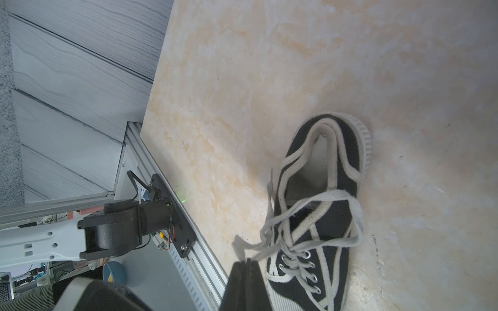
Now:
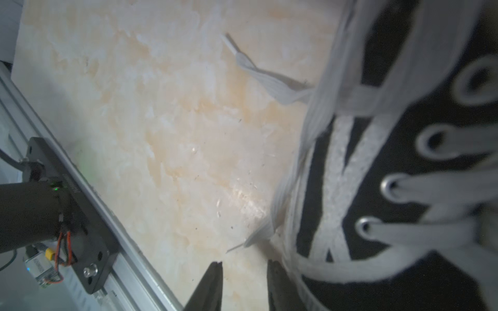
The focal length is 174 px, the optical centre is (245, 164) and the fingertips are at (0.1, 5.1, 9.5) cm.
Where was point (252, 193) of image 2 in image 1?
[256, 226]
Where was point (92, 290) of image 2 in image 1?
[183, 256]
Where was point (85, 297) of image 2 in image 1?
[179, 259]
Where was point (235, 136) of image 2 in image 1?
[250, 200]
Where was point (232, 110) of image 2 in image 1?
[249, 188]
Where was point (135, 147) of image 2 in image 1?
[205, 191]
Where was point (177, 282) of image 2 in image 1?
[222, 259]
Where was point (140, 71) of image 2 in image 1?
[209, 157]
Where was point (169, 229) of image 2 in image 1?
[220, 234]
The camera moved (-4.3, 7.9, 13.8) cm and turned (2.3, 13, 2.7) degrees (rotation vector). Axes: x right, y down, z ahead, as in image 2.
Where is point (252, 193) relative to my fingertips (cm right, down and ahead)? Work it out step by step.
Same point in image 1: (256, 226)
Lens distortion: small, but non-square pixels can throw off triangulation
Depth ≈ 11.4 cm
Right of the camera = (x - centre x) * depth / focal length = (252 - 245) * 11.4 / 174 = 0.5 cm
Down from the camera = (y - centre y) * depth / focal length = (193 - 164) * 11.4 / 174 = 1.9 cm
Offset = (right, down, depth) - fingertips = (0.5, 1.9, 11.4) - (0.1, 5.1, 9.5) = (0.4, -3.2, 1.9) cm
Between the fingers? no
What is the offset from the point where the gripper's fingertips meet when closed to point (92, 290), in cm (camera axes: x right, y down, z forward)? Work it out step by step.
Same point in image 1: (183, 256)
Lens distortion: small
Without the rotation = (183, 256) rotated by (-2.3, -13, -2.7) degrees = (137, 281)
Shift in x = 137 - 92 = 45 px
Pixels from centre = 137 - 245 = -108 px
Depth = (focal length * move right - pixels from centre * move ahead) / shift = (174 * (-4.3) - (-108) * 13.8) / 45 = (-748.2 - (-1490.4)) / 45 = 742.2 / 45 = 16.5 cm
Right of the camera ≈ -14.5 cm
Down from the camera ≈ 11.1 cm
Offset = (right, down, depth) - fingertips = (-14.5, 11.1, 16.5) - (0.1, 5.1, 9.5) = (-14.6, 6.0, 7.0) cm
Between the fingers? no
